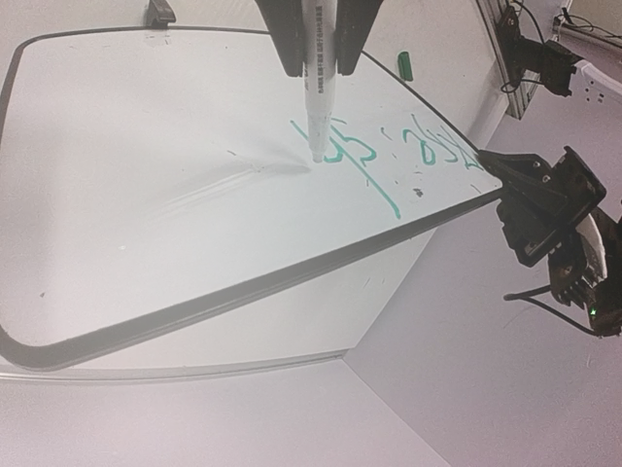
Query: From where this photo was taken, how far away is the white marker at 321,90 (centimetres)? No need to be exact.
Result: Looks like 10 centimeters.
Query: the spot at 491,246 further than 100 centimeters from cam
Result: no
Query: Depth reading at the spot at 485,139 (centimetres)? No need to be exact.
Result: The depth is 67 centimeters.
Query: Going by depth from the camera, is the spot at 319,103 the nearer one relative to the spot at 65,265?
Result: no
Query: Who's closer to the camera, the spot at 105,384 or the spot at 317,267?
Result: The spot at 317,267 is nearer the lens.
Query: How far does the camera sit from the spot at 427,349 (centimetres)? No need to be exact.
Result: It's about 71 centimeters away.
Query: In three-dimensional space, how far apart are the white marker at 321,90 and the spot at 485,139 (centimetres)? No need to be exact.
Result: About 71 centimeters apart.
